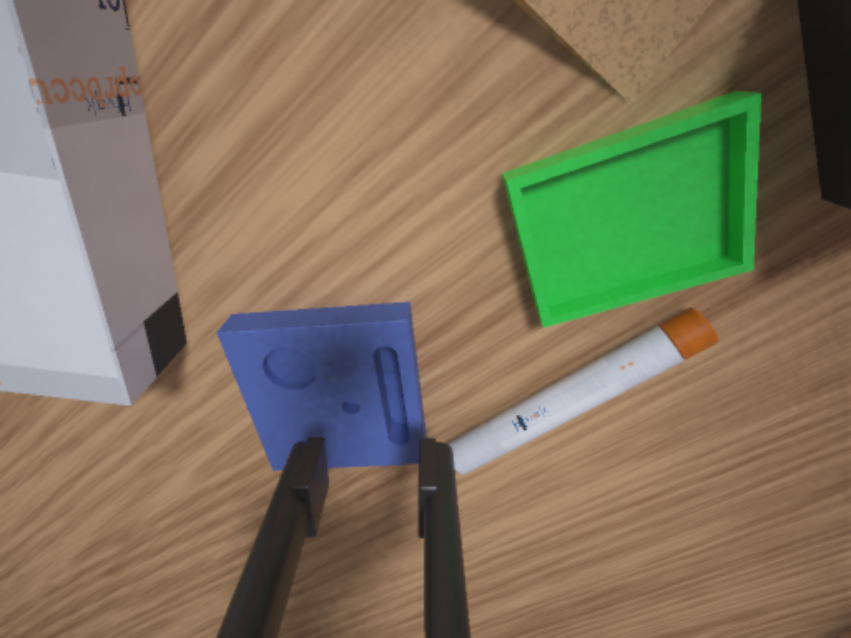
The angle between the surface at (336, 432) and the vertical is 90 deg.
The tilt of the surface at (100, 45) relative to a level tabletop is 90 deg.
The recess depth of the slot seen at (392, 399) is 13 mm.
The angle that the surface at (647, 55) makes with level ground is 12 deg.
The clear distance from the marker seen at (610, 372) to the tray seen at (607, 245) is 13 mm.
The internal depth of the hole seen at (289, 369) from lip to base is 5 mm.
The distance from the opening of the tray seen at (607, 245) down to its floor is 8 mm.
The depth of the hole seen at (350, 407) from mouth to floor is 6 mm.
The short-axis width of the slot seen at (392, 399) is 10 mm.
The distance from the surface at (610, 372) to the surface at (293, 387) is 128 mm.
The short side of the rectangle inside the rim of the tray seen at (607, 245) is 50 mm.
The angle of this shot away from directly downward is 31 deg.
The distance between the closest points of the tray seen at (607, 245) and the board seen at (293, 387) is 46 mm.
